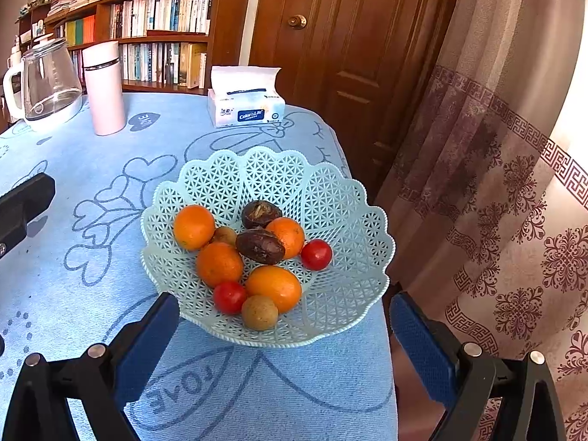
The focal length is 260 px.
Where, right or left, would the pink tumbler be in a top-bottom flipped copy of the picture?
left
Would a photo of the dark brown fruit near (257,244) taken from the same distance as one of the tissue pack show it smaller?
yes
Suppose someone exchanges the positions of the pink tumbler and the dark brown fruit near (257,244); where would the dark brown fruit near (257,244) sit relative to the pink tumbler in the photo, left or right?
left
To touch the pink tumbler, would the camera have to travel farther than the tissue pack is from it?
no
